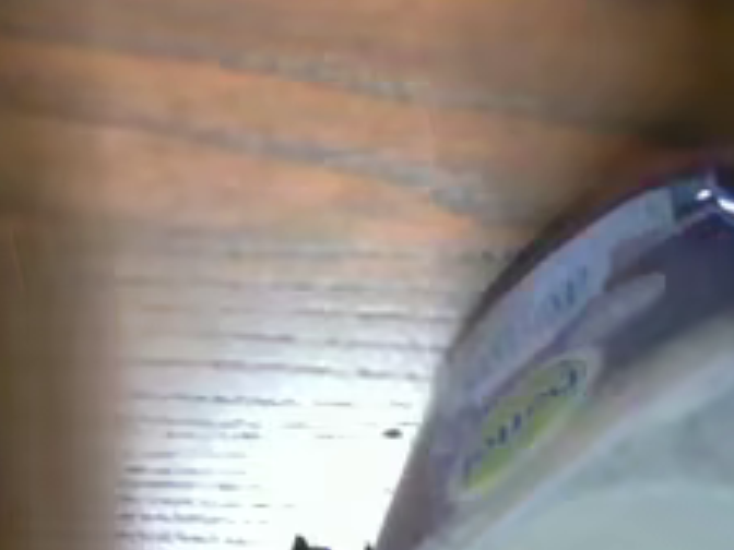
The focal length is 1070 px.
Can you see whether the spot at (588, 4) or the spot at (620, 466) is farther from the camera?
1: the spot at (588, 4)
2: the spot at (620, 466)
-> 1
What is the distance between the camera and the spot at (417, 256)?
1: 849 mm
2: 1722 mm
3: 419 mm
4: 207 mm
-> 4
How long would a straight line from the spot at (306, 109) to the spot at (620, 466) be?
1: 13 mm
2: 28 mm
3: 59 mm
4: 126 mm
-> 4
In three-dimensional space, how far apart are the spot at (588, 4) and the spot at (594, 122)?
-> 22 mm.
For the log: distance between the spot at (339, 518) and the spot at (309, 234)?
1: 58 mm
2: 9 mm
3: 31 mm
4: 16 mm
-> 1
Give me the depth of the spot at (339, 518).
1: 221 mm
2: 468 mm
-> 1
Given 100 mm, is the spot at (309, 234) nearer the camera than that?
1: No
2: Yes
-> 1
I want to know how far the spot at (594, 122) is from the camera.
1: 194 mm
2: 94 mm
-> 1
